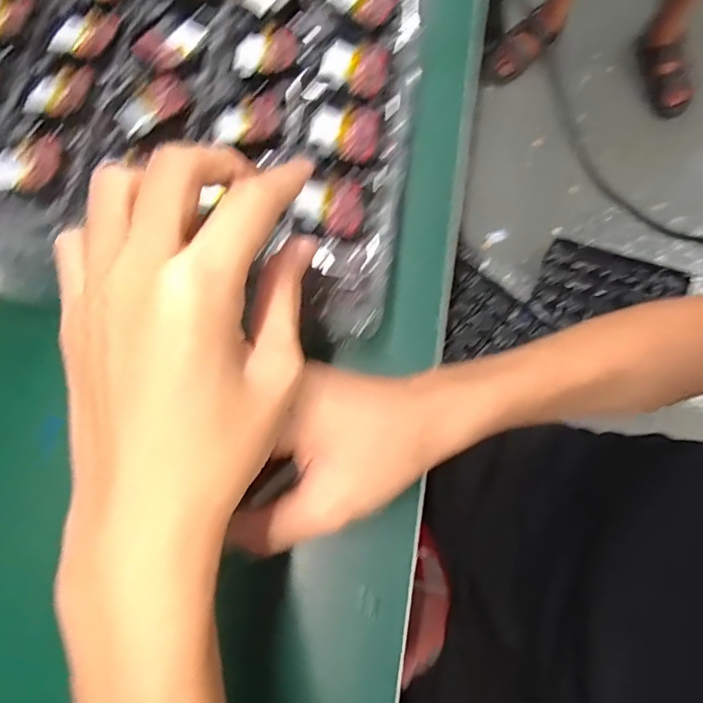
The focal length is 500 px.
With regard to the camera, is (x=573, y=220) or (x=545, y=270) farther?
(x=573, y=220)

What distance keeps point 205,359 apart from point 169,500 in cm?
4.9

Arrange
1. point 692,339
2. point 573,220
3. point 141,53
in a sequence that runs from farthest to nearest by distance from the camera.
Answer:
point 573,220
point 692,339
point 141,53

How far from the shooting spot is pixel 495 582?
48.2 cm

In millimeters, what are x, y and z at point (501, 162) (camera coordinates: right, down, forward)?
(345, -437, 1164)

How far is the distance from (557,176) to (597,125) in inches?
5.90

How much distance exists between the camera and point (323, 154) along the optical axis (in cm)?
27.6

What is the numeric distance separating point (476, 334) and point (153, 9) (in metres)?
0.816

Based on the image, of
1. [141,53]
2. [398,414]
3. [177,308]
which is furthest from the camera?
[141,53]

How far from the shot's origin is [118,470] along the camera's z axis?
172 millimetres

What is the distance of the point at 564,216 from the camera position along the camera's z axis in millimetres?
1204

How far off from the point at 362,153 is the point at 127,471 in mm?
202

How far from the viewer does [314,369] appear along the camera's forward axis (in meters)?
0.272

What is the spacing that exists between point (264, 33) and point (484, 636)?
50.9cm

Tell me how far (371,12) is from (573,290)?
872mm

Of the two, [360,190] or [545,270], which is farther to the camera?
[545,270]

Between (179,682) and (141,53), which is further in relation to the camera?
(141,53)

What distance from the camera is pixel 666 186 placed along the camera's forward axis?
1.186 meters

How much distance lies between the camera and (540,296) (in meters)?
1.060

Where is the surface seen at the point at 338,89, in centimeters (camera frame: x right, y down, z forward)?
(-0.8, -15.2, 29.3)

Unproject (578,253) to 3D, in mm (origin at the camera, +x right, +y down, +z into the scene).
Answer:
(478, -205, 1062)

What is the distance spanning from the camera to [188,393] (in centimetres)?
16.6

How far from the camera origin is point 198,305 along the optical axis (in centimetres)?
16.2
